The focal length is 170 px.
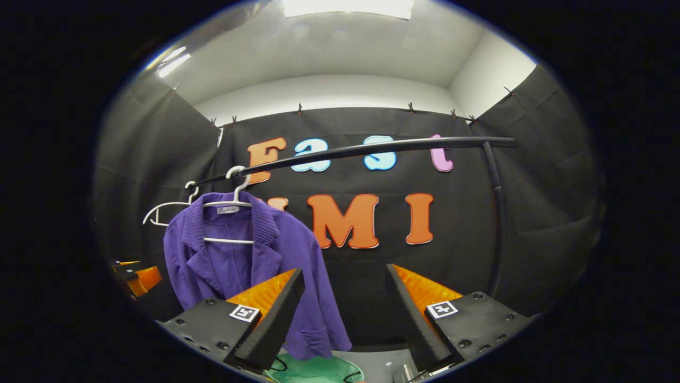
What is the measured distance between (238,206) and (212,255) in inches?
6.44

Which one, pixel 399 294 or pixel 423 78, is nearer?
pixel 399 294

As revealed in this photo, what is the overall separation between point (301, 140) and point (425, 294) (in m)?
1.090

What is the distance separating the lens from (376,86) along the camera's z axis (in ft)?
5.506

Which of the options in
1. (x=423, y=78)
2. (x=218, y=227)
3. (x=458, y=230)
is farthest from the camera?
(x=423, y=78)

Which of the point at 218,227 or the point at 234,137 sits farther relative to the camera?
the point at 234,137

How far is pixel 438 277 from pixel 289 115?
1.584 metres

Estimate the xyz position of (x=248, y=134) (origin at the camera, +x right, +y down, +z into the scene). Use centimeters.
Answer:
(-69.5, -51.5, 106.3)

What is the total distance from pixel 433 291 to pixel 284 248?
345mm

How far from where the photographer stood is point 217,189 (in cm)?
100.3

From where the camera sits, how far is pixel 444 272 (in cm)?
79.8

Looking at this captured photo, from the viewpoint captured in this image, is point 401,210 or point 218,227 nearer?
point 218,227

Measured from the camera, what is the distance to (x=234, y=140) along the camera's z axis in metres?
1.065

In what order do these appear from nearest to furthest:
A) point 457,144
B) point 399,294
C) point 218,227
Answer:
point 399,294 → point 457,144 → point 218,227

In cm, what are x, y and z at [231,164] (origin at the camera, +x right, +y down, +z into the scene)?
(-78.7, -25.3, 102.6)

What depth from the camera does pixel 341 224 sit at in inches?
35.27

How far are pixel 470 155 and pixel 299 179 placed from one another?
117.4 centimetres

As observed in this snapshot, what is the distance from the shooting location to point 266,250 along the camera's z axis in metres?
0.336

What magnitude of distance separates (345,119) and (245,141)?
745 mm

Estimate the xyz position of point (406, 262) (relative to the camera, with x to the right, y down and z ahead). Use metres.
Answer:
(0.364, 0.422, 0.834)

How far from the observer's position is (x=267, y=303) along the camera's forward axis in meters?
0.082

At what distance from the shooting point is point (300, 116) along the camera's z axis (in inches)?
41.80

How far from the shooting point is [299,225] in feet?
1.317
